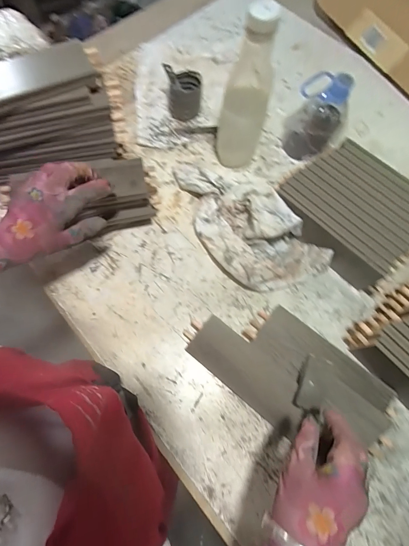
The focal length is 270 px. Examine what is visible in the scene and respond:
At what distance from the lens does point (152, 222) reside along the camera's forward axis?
1.636ft

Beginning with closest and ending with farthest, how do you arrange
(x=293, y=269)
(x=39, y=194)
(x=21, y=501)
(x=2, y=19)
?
(x=21, y=501) → (x=39, y=194) → (x=293, y=269) → (x=2, y=19)

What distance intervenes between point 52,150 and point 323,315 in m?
0.488

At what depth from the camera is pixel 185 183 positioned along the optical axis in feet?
1.671

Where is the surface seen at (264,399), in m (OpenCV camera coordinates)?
(0.084, 0.180, 0.384)

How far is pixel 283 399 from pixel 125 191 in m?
0.374

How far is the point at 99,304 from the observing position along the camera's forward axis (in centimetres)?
43.7

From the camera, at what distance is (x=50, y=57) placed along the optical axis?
1.825 ft

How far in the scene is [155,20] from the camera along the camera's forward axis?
0.764 m

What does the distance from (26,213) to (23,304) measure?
130.8 centimetres

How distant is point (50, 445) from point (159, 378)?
0.218 meters

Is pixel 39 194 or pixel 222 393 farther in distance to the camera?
pixel 222 393

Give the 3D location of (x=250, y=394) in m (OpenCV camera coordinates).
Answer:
(0.065, 0.176, 0.390)

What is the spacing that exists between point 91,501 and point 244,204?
424 mm

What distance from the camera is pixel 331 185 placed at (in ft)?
1.545

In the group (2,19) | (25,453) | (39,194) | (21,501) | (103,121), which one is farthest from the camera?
(2,19)

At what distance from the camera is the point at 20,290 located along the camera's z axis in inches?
54.65

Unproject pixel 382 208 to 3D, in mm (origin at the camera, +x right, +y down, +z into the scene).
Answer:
(277, -99, 463)

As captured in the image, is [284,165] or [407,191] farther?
[284,165]

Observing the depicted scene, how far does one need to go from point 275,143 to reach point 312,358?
41.6 cm

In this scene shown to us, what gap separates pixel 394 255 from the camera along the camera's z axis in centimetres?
43.5

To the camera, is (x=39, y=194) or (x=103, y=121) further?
(x=103, y=121)

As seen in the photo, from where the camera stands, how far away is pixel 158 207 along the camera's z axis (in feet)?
1.682
